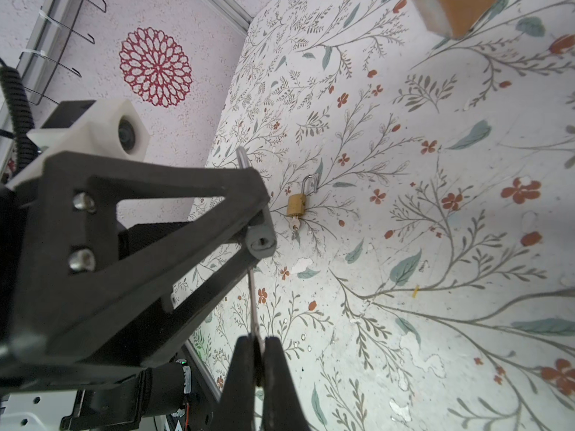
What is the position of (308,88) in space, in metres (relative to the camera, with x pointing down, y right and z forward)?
(-0.176, 0.029, 0.368)

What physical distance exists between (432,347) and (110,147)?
239mm

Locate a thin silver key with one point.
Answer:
(253, 298)

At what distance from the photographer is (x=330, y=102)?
0.326m

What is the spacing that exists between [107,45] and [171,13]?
0.598ft

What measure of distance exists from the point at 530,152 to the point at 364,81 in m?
0.173

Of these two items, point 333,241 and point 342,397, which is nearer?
point 342,397

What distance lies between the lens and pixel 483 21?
21.8 centimetres

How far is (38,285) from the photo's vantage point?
2.27 inches

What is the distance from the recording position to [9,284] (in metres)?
0.060

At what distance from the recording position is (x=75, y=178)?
78 mm

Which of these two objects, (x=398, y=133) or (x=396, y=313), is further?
(x=398, y=133)

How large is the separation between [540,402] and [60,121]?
0.969ft

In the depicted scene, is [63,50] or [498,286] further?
[63,50]

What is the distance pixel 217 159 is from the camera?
55.0 centimetres

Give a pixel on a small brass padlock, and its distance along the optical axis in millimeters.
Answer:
[298,204], 302 millimeters

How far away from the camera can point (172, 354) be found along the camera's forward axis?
0.358ft

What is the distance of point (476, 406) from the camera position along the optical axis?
160 mm

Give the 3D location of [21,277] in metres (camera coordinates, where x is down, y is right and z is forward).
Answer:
(0.016, -0.071, 0.058)
